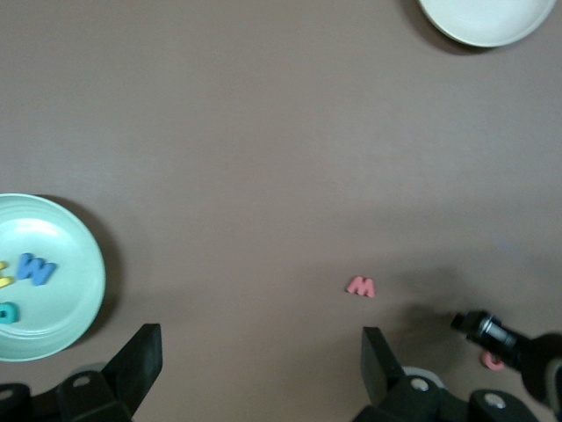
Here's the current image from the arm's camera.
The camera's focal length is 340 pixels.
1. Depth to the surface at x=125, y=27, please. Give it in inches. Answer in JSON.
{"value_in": 16.3}
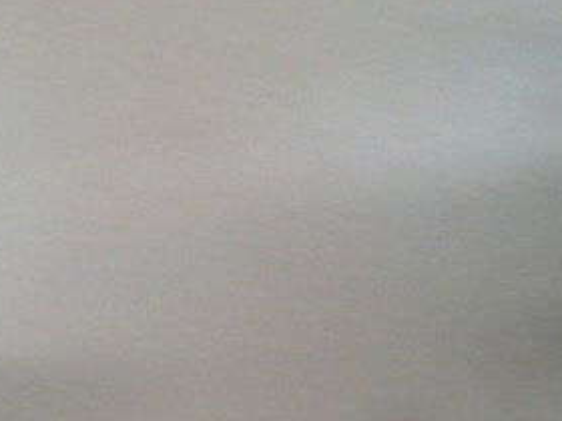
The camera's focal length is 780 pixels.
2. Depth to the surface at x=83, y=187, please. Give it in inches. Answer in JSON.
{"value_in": 12.9}
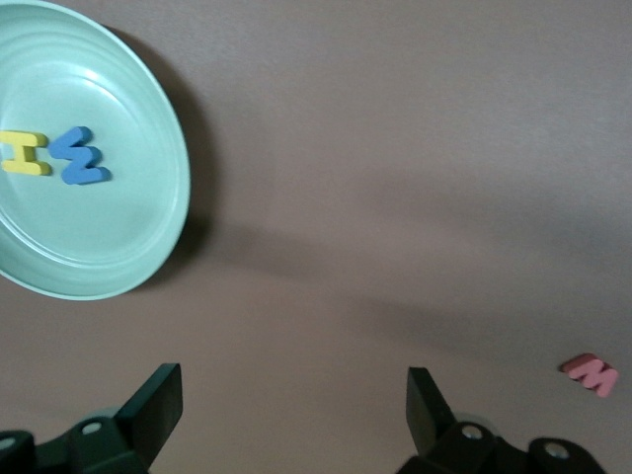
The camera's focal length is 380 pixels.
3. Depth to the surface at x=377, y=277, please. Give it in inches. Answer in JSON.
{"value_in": 11.3}
